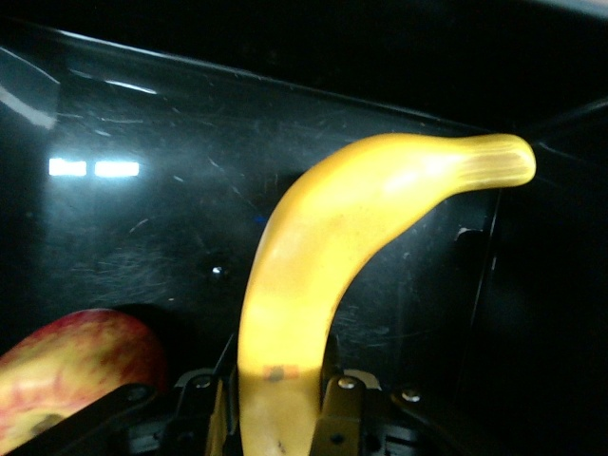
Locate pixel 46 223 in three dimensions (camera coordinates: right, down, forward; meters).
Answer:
(-0.137, -0.004, 0.192)

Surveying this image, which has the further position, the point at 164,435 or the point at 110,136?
the point at 110,136

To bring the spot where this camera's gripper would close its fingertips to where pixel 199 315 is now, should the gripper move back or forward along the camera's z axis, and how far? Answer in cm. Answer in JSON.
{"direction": "forward", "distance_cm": 3.8}

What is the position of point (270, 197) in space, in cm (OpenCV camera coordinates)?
(-2.0, -1.9, 20.2)

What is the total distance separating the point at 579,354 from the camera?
15.5cm

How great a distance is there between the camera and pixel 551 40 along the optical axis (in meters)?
0.119

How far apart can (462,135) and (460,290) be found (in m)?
0.090

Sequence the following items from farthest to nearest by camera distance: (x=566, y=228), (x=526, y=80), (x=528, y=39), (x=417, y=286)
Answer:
1. (x=417, y=286)
2. (x=566, y=228)
3. (x=526, y=80)
4. (x=528, y=39)

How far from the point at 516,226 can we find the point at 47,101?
256 mm

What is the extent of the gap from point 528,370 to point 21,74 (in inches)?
11.62

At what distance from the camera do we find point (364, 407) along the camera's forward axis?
0.353 feet

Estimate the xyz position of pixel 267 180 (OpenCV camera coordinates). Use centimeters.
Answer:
(-2.2, -2.8, 20.1)

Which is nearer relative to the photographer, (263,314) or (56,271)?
(263,314)

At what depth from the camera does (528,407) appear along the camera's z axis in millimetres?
178

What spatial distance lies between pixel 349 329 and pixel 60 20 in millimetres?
215

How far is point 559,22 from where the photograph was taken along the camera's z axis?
11.1cm

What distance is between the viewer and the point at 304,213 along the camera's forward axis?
0.121 metres

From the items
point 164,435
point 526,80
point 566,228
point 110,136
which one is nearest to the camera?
point 164,435

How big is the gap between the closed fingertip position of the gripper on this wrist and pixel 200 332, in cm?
6.2

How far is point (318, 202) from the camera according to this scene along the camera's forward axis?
0.120 m

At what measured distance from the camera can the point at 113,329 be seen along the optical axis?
16.3cm

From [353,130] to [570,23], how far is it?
108mm

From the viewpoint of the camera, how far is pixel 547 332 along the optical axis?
17.2cm

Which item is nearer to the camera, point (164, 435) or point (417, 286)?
point (164, 435)

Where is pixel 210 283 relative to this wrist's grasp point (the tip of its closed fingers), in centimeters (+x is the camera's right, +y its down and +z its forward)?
(-4.3, -3.4, 3.7)

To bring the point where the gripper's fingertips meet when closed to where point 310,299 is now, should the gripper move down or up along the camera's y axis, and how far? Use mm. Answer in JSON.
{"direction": "up", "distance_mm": 40}

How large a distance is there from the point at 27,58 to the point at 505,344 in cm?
29.0
